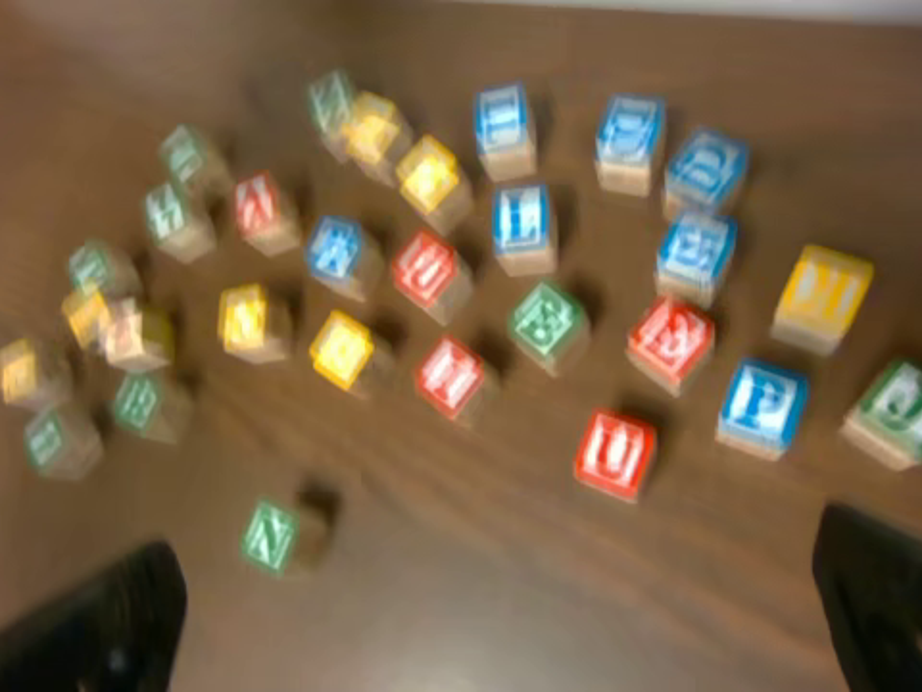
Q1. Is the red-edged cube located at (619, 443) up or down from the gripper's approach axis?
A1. Down

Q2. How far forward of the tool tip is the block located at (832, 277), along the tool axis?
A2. 20.1 cm

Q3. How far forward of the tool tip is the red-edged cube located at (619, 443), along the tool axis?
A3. 17.6 cm

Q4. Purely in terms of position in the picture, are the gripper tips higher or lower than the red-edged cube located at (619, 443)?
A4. Lower

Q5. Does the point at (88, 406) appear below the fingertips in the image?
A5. Nope

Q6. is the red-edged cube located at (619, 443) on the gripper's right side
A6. Yep

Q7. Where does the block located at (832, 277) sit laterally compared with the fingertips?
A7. Right 16.2 cm

